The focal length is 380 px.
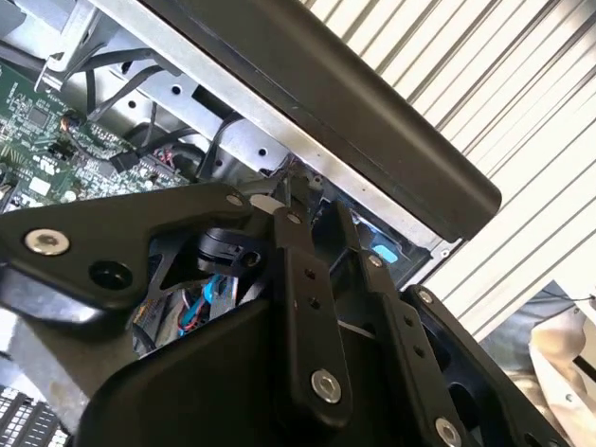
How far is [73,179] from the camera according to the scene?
0.31 metres

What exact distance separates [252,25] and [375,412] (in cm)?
13.6

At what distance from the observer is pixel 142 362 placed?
6.1 centimetres

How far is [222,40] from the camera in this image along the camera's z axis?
142 mm

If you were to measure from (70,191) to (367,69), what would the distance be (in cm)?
26.4

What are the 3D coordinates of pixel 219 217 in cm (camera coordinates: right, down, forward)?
(-2.1, -0.2, 10.2)

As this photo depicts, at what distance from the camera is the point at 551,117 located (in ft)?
1.14

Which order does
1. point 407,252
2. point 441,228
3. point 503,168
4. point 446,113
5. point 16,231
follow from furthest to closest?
point 503,168 → point 446,113 → point 407,252 → point 441,228 → point 16,231

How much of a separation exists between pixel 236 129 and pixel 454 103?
214 millimetres

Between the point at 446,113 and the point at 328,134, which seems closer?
the point at 328,134

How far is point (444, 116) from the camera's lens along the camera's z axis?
13.38 inches

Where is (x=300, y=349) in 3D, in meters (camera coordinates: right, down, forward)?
(0.001, 0.023, 0.068)

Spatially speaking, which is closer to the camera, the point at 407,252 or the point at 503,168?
the point at 407,252

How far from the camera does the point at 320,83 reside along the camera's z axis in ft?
0.51

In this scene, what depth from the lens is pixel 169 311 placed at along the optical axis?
0.34 m

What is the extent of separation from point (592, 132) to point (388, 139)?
1.028ft

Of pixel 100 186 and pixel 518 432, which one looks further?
pixel 100 186

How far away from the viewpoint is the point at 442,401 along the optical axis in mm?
72

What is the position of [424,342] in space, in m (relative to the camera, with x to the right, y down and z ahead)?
(0.030, 0.028, 0.088)

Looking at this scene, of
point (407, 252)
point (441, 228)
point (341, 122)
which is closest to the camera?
point (341, 122)

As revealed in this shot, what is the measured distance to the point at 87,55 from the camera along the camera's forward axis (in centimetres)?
17.6

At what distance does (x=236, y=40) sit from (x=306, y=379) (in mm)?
128

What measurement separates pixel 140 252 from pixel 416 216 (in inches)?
5.83
